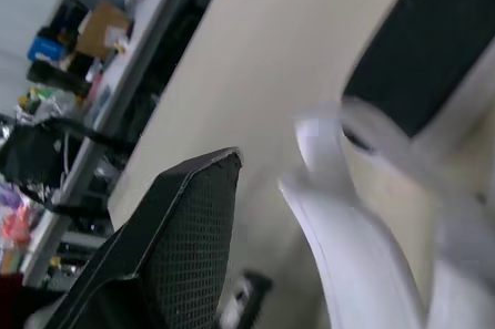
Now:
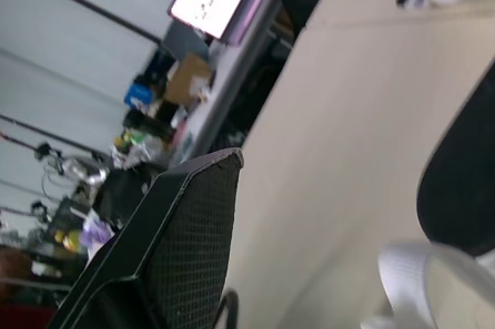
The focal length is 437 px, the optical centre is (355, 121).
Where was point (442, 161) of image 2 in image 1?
[363, 67]
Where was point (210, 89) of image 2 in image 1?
[128, 39]
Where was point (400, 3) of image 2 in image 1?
out of view
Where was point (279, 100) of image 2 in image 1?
[203, 40]
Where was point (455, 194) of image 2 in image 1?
[375, 94]
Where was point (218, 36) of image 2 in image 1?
out of view
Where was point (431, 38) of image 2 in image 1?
out of view
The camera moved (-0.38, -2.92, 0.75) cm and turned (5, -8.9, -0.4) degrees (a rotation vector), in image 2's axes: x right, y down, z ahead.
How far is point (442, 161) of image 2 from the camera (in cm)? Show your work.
Match in image 1: (363, 67)
Lens distortion: small
Without the rotation = (363, 67) rotated by (-5, 8.9, 0.4) degrees = (432, 105)
Parallax in y = 105 - 161 = -56 px
Pixels from centre = 105 - 121 = -16 px
Depth = (focal length * move down - pixels from centre * move ahead) / parallax = (437 * (-2.92) - (-16) * 0.75) / (-56) = (-1276.04 - (-12)) / (-56) = -1264.04 / (-56) = 22.6 cm
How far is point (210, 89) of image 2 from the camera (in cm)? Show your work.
Match in image 1: (128, 39)
Lens distortion: small
Without the rotation = (128, 39) rotated by (-5, 8.9, 0.4) degrees = (211, 81)
Parallax in y = 81 - 89 = -8 px, too small to triangulate
Depth: about 135.1 cm
